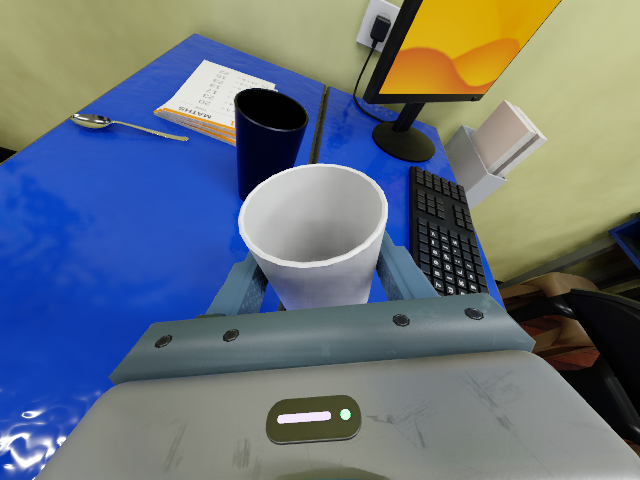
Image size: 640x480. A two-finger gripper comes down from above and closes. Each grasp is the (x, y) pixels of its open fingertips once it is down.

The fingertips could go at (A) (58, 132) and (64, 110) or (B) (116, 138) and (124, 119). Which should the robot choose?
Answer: B

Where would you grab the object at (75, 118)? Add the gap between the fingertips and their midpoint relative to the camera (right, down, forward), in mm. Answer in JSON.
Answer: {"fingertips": [[106, 136], [113, 116]], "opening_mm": 49, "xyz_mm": [-300, -162, 335]}

